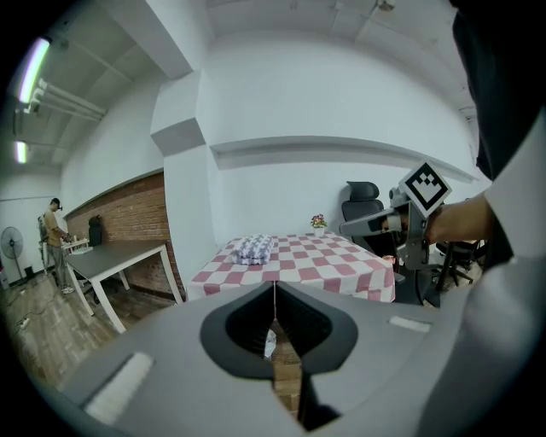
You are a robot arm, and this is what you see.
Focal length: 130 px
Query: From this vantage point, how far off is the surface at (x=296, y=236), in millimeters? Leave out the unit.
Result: 931
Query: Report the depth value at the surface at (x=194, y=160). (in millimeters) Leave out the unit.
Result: 803
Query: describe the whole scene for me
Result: Wide fisheye view of a white-walled workspace, with a dark gripper at the bottom and a table under a pink and white checkered cloth in the middle. A second hand-held gripper with a black and white marker is on the right. On the left, a person stands by a grey-topped table near a brick wall section, with a fan further back.
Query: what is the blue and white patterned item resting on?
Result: the table with the checkered cloth
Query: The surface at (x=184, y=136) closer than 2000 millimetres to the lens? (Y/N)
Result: Y
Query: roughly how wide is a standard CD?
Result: about 12 cm
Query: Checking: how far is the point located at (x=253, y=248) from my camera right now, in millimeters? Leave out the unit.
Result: 563
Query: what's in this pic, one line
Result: A fisheye gripper-camera view of a room with a checkered-cloth table, a second gripper on the right and a person working in the background on the left.
